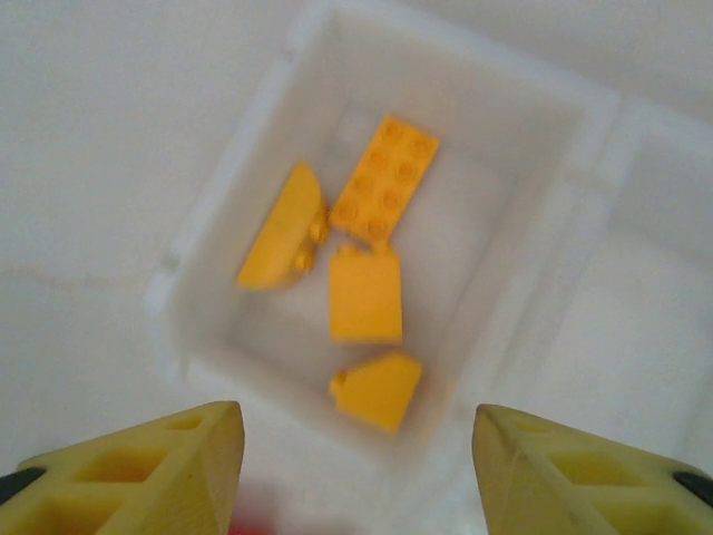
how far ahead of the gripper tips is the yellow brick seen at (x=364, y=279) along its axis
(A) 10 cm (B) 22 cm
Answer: A
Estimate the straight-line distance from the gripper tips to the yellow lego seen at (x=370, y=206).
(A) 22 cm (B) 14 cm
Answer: B
